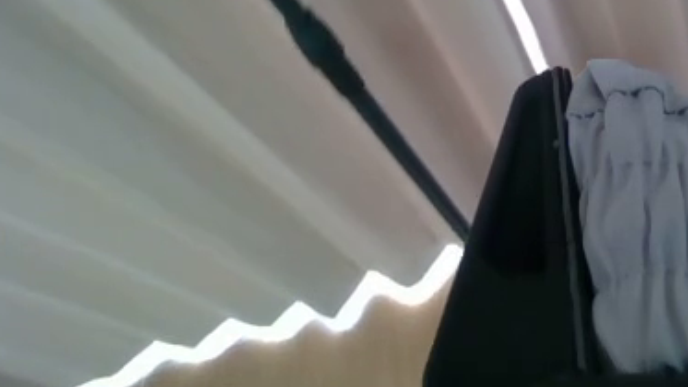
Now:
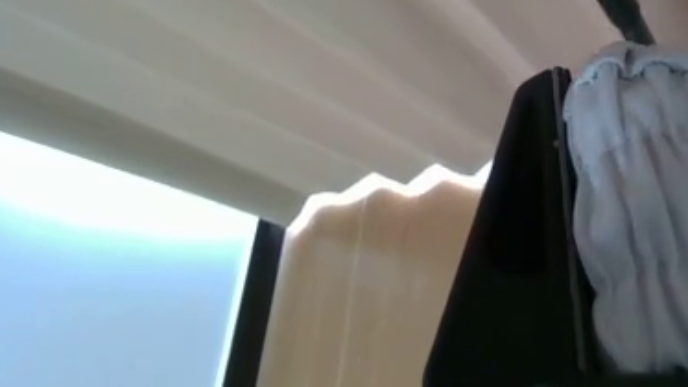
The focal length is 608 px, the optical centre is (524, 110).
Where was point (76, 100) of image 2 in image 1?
out of view
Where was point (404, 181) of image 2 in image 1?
[193, 344]
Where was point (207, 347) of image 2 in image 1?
out of view
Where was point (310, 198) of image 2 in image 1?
out of view
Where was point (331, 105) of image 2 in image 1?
[92, 257]
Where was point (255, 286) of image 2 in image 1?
out of view
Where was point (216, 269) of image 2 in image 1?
out of view
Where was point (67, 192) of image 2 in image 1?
out of view
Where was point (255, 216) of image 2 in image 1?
out of view
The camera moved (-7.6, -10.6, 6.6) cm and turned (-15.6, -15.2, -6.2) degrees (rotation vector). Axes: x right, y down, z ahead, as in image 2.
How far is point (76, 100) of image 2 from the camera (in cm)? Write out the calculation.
Same point in image 1: out of view, so can't triangulate
Estimated depth ~ 102.6 cm
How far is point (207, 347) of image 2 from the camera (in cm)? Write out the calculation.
Same point in image 1: out of view, so can't triangulate
Estimated depth ~ 136.8 cm
